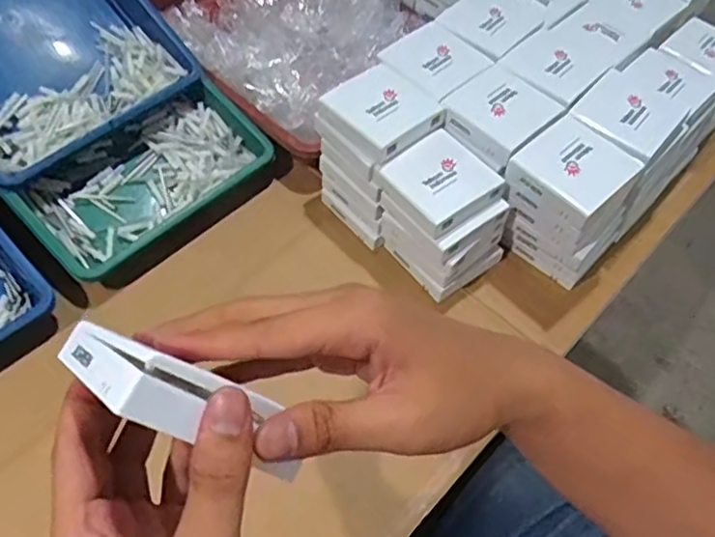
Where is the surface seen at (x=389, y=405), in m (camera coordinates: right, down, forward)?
(0.013, 0.057, 0.259)

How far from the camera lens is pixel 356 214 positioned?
63.1cm

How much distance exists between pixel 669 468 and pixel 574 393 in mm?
63

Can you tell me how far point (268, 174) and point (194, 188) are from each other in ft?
0.27

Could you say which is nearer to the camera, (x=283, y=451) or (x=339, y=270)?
(x=283, y=451)

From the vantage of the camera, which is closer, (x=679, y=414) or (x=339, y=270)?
(x=339, y=270)

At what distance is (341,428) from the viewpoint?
25.1 cm

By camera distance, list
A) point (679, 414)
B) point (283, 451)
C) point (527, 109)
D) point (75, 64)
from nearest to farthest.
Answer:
point (283, 451) → point (527, 109) → point (75, 64) → point (679, 414)

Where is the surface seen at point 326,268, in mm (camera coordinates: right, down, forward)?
(-32, 0, 634)

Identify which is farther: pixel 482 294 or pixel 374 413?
pixel 482 294

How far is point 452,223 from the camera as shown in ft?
1.77

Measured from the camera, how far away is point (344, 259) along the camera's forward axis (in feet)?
2.07

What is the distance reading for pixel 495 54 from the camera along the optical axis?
0.61 metres

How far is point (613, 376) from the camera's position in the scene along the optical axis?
1.42 m

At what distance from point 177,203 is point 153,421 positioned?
1.446 feet

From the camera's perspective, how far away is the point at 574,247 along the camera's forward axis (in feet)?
1.85

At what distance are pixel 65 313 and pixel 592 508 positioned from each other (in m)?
0.47

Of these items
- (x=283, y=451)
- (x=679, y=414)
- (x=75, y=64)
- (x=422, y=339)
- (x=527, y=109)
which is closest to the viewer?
(x=283, y=451)

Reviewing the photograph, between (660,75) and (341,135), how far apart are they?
34.2 centimetres

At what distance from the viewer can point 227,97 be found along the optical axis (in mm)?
670

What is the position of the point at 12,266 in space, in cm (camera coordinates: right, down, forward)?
(-31.5, -0.2, 56.7)

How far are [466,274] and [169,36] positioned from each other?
0.40m

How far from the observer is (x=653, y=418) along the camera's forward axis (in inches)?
13.18
